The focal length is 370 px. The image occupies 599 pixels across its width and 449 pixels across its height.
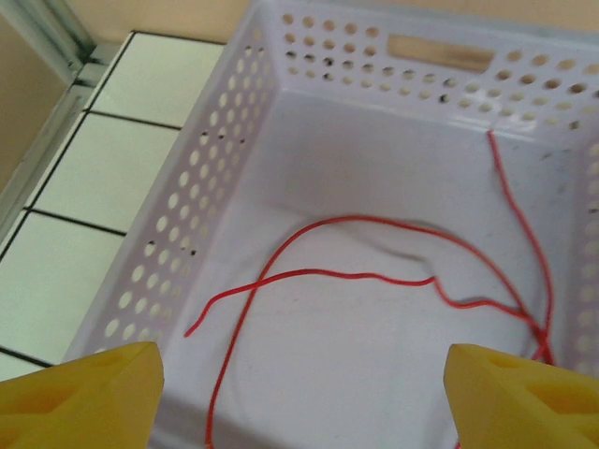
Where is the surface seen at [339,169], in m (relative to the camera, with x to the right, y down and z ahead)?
(0.031, -0.043, 0.280)

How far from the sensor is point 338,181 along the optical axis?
0.906 ft

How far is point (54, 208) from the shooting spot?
292 millimetres

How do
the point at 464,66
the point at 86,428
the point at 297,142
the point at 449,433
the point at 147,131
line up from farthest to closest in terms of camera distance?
the point at 147,131 > the point at 297,142 > the point at 464,66 > the point at 449,433 > the point at 86,428

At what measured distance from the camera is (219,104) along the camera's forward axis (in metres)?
0.23

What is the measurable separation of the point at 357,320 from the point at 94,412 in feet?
0.62

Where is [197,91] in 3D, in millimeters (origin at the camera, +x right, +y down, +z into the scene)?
(-89, -120, 325)

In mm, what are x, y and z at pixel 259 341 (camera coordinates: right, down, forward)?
(-24, 74, 238)

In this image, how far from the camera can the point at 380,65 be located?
26.3 cm

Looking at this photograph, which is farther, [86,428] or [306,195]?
[306,195]

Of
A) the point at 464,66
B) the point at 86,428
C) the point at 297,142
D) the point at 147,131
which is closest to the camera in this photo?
the point at 86,428

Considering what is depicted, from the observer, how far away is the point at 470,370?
82 millimetres

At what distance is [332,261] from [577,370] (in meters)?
0.15

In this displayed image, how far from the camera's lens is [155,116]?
12.55 inches

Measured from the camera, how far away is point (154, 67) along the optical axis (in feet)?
1.12

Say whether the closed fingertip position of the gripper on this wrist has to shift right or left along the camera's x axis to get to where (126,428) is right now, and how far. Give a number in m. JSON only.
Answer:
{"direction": "left", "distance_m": 0.037}

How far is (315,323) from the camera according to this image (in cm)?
24.0

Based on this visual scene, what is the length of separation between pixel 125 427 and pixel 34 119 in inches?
15.56

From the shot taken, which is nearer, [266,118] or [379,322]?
[379,322]

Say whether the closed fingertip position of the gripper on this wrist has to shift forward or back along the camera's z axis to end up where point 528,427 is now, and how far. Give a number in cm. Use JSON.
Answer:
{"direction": "back", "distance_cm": 3.1}

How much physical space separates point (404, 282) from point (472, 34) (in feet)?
0.52

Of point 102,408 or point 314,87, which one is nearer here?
point 102,408

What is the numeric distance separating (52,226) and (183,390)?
16.7cm

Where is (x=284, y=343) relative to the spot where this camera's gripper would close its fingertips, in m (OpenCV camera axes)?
(-0.010, 0.041, 0.143)

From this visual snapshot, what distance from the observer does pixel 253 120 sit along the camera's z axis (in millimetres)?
280

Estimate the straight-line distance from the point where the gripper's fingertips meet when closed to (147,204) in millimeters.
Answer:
135

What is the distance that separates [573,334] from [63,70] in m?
0.49
